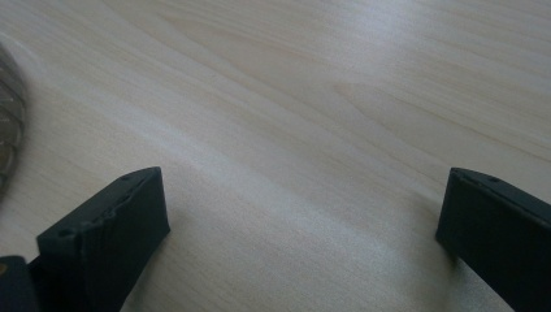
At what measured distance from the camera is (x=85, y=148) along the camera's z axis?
0.366ft

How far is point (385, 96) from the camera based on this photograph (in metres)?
0.12

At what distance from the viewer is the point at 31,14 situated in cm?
14.9

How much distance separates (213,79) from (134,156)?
0.156ft

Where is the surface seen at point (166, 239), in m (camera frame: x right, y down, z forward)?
(-0.037, 0.028, 0.095)

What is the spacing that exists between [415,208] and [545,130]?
0.07 metres

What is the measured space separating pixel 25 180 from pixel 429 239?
0.485 ft

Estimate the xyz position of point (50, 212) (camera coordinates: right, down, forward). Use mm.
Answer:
(-80, 20, 100)

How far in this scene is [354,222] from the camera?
0.320 ft

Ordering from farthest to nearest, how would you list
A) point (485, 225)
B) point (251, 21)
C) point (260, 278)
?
1. point (251, 21)
2. point (260, 278)
3. point (485, 225)

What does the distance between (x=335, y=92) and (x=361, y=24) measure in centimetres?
4.8

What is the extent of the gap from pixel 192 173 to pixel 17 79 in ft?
0.31

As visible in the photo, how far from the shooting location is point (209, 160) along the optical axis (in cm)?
10.9

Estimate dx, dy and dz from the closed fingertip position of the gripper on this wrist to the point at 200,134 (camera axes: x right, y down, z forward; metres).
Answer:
(-0.039, -0.015, 0.002)

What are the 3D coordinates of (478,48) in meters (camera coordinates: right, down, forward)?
(0.099, -0.052, 0.136)

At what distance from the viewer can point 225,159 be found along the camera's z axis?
109mm

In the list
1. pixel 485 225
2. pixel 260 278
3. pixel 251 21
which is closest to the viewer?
pixel 485 225

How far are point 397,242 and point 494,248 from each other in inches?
1.23

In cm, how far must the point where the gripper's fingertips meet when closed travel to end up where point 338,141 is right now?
2.1

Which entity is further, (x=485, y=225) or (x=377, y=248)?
(x=377, y=248)

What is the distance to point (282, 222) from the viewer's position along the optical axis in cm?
9.8

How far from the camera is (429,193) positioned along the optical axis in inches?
4.03

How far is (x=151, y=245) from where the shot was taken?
75mm

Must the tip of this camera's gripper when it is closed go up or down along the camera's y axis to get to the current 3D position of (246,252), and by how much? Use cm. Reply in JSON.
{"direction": "down", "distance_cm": 2.5}

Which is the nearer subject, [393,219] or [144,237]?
[144,237]

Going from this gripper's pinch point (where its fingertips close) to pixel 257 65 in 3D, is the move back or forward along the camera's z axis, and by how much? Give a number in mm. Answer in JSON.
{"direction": "forward", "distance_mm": 19}

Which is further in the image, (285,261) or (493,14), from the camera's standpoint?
(493,14)
